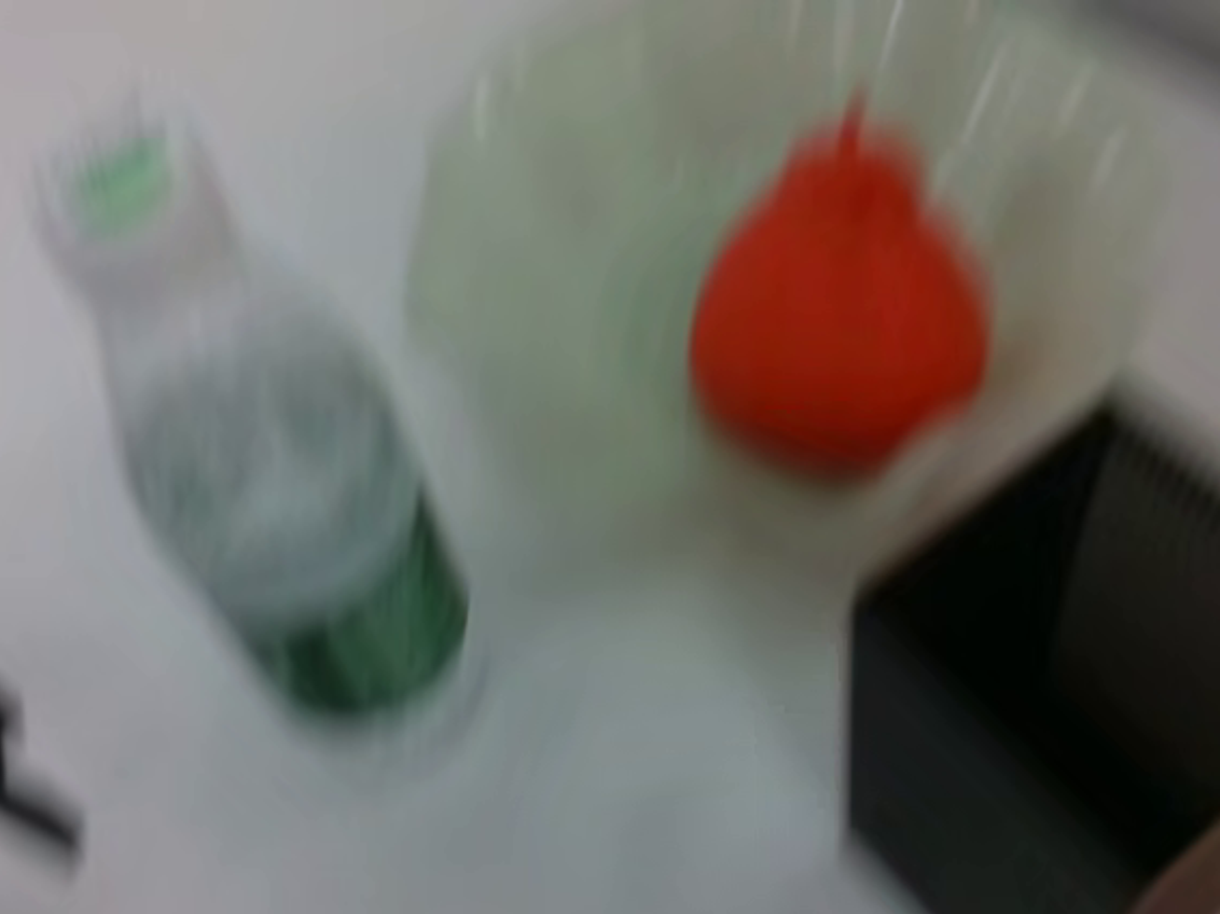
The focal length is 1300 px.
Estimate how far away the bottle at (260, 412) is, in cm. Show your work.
Actual span ≈ 5.7 cm
Opposite edges: (131, 477), (368, 359)
Span in the image = √((368 - 131)² + (477 - 359)²) = 265 px
Distance = focal length × actual span / span in the image = 1300 × 5.7 / 265 = 28.0 cm
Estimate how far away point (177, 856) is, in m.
0.362
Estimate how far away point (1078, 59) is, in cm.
40.8
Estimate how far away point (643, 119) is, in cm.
45.1
